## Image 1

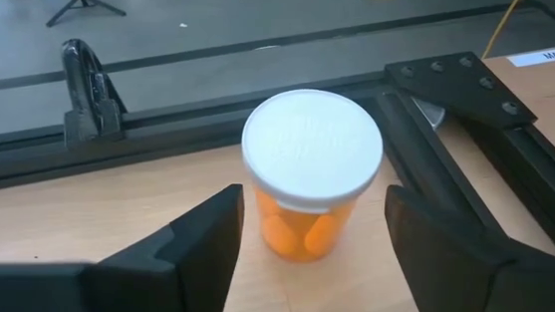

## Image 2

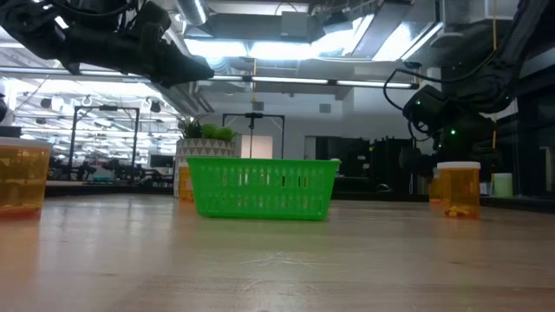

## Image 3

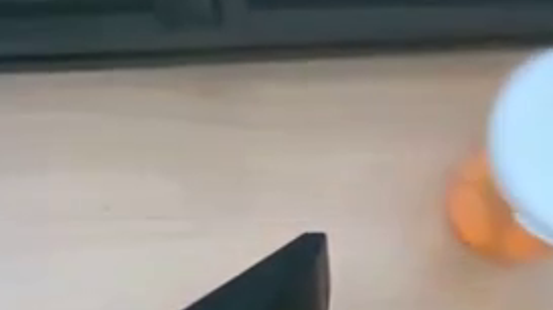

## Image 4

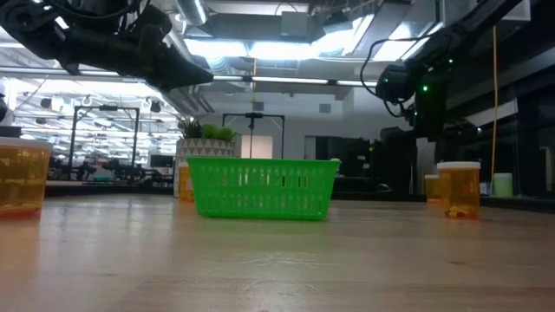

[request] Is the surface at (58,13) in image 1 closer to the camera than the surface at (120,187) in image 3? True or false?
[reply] False
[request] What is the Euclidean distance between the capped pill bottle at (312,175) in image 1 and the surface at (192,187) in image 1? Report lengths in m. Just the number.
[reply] 0.090
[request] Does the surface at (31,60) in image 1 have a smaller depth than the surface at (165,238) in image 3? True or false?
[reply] False
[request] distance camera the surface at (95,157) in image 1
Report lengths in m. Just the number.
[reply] 0.172
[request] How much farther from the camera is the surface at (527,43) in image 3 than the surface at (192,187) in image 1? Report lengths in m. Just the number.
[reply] 0.037
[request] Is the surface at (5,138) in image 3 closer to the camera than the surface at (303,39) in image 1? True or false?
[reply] True
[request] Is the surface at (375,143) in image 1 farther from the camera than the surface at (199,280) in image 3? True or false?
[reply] False
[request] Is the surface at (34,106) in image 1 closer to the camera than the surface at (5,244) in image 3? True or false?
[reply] False
